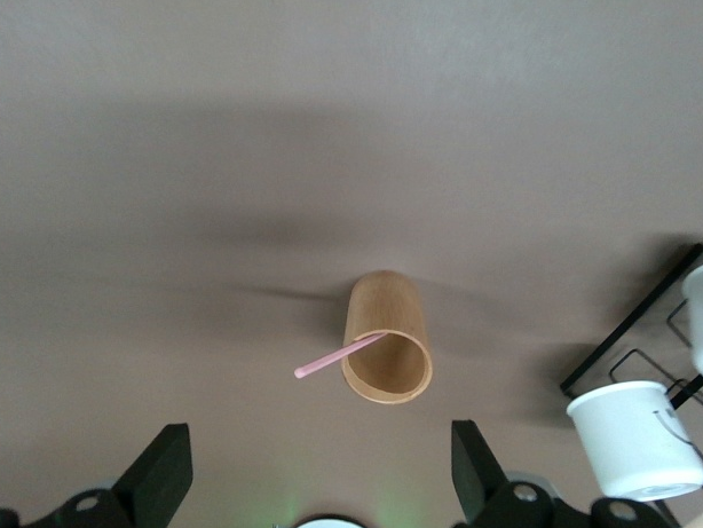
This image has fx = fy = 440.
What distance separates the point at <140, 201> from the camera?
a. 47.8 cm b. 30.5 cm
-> a. 47.8 cm
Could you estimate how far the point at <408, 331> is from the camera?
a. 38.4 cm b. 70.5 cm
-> a. 38.4 cm
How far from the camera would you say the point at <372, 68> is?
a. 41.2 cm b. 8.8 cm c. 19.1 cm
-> a. 41.2 cm
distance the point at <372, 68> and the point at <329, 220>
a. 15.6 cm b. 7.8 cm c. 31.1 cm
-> a. 15.6 cm
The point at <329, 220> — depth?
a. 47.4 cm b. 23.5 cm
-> a. 47.4 cm
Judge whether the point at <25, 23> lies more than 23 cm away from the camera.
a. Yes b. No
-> a. Yes
